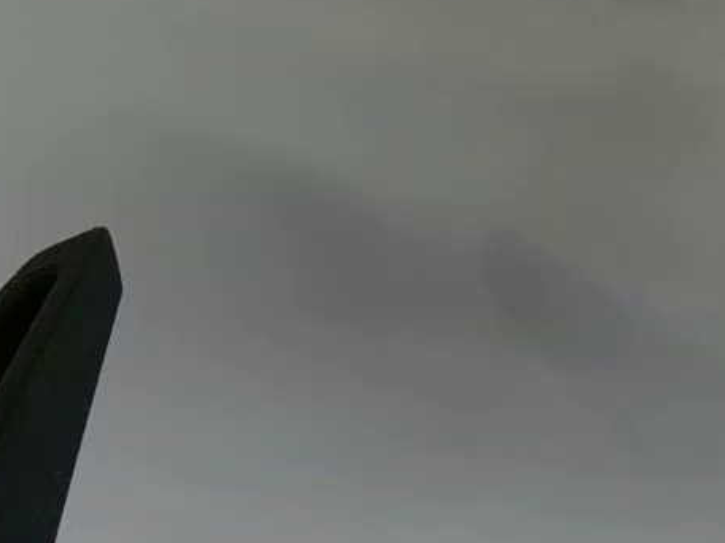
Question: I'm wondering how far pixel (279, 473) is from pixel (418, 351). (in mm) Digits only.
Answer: 50

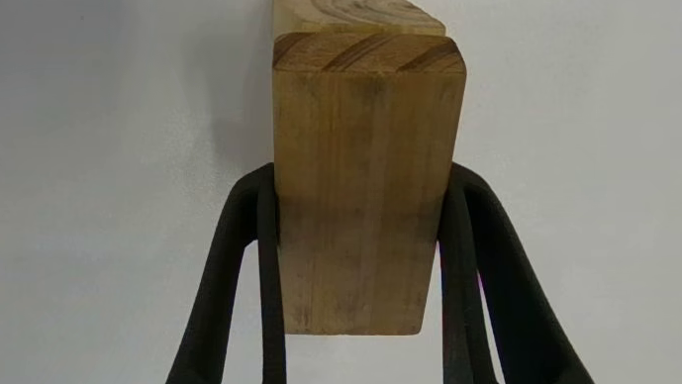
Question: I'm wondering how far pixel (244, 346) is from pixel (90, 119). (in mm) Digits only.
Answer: 92

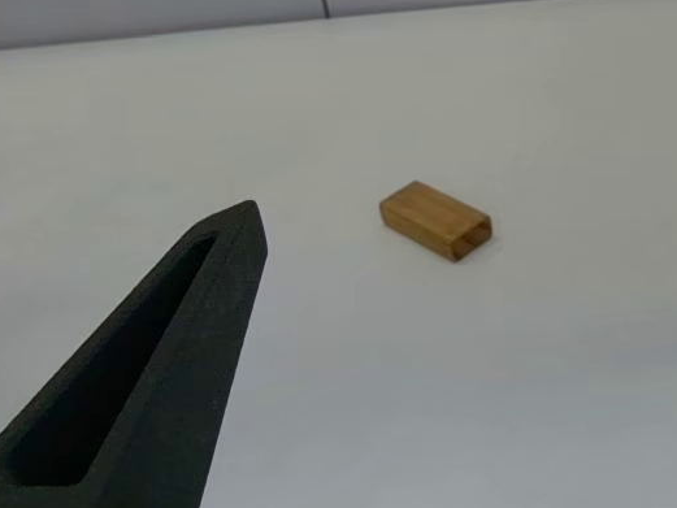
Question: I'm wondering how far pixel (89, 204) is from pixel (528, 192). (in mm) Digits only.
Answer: 264

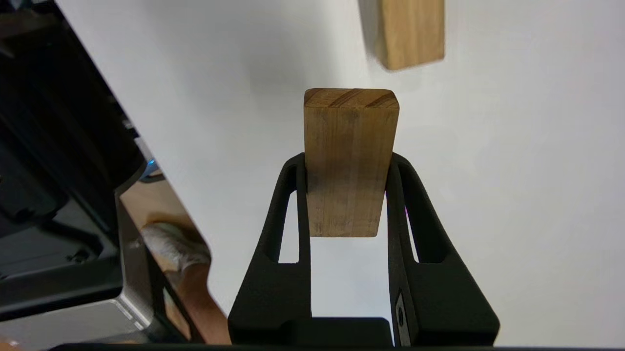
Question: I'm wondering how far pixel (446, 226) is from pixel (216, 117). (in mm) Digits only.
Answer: 234

